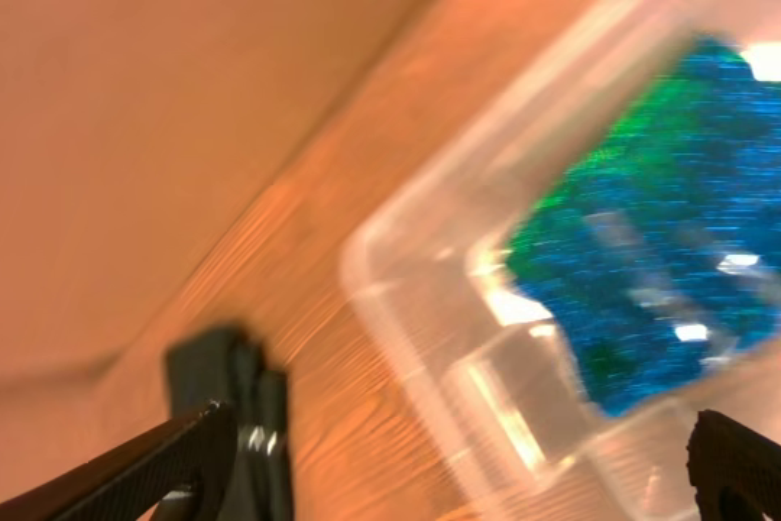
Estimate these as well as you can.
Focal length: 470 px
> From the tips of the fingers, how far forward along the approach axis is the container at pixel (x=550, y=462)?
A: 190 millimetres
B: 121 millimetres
A: 190 millimetres
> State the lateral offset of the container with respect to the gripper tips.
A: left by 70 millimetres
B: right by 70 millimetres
B: right by 70 millimetres
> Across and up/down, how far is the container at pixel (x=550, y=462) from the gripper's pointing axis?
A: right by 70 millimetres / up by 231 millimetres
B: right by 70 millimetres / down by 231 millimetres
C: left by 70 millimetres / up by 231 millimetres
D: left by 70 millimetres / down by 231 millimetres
B: right by 70 millimetres / down by 231 millimetres
